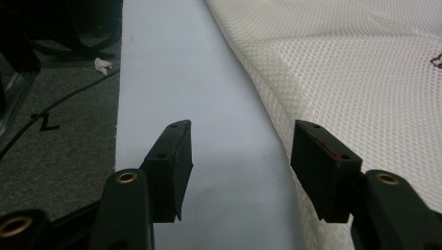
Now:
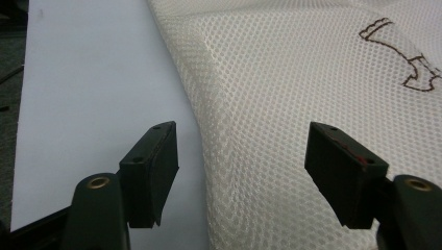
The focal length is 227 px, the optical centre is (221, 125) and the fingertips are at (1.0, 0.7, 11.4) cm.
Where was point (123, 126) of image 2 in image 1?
[207, 137]
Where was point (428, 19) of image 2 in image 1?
out of view
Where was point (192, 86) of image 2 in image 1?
[273, 103]
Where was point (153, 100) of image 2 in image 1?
[233, 115]
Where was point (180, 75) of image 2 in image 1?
[260, 92]
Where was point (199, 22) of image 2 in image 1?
[278, 45]
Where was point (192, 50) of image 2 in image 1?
[274, 69]
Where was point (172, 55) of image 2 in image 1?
[251, 75]
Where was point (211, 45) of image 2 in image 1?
[289, 66]
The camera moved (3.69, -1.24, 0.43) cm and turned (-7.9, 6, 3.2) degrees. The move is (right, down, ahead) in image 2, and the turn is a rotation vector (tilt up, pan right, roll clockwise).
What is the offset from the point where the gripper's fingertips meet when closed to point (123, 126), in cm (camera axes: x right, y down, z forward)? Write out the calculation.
Same point in image 1: (207, 137)
Lens distortion: small
With the camera's turn undone = (207, 137) rotated by (7.9, -6, -3.2) degrees = (183, 107)
Disparity in x = 183 - 123 = 60 px
Pixels from centre = 183 - 221 = -38 px
Depth = (focal length * move right - pixels from centre * move ahead) / disparity = (227 * 3.69 - (-38) * 0.43) / 60 = (837.63 - (-16.34)) / 60 = 853.97 / 60 = 14.2 cm
Right of the camera = (x - centre x) * depth / focal length = (123 - 221) * 14.2 / 227 = -6.1 cm
Down from the camera = (y - centre y) * depth / focal length = (126 - 125) * 14.2 / 227 = 0.1 cm
From the fingertips = (right, down, depth) - fingertips = (-6.1, 0.1, 14.2) - (1.0, 0.7, 11.4) = (-7.1, -0.6, 2.8) cm
Is that point where the fingertips would close? no
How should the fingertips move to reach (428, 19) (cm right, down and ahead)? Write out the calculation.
Same point in image 1: out of view, so can't triangulate
Depth by eye ~ 22.9 cm
Right of the camera ~ 21.1 cm
Down from the camera ~ -10.8 cm
From the fingertips = (right, down, depth) - fingertips = (21.1, -10.8, 22.9) - (1.0, 0.7, 11.4) = (20.1, -11.5, 11.5) cm
Is that point where the fingertips would close? no
